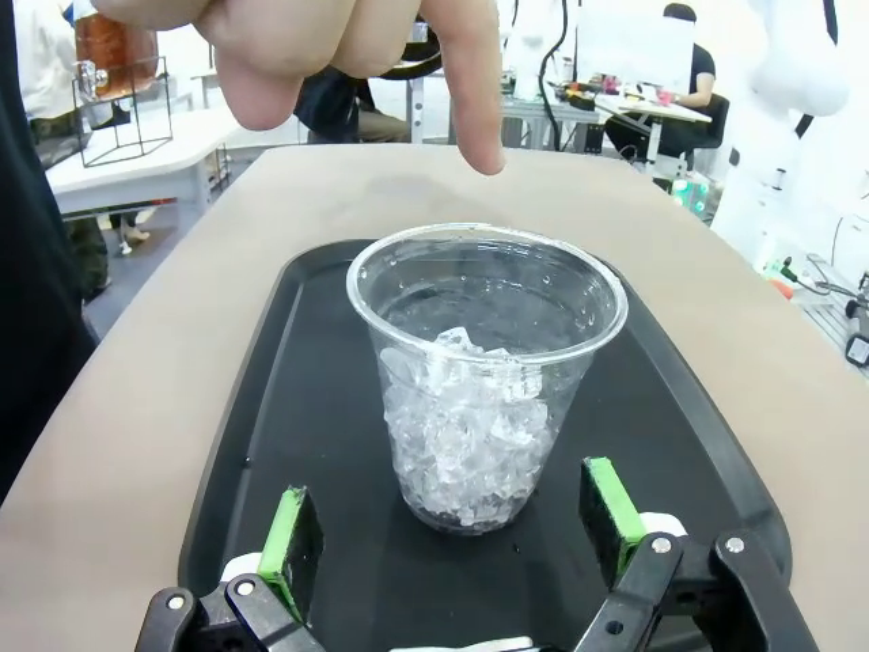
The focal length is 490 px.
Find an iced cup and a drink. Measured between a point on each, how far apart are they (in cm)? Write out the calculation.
Iced cup: pixel (490, 319), depth ≈ 19.8 cm
Drink: pixel (122, 50), depth ≈ 56.3 cm
Offset across the image ≈ 72.6 cm
Depth offset = 56.3 − 19.8 = 36.5 cm
Distance = √(offset across the image² + depth offset²) = √(72.6² + 36.5²) = 81.3 cm
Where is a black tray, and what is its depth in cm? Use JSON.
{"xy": [399, 584], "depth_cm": 18.0}
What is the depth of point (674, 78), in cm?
190.7
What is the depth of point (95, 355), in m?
0.277
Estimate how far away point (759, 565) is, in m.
0.083
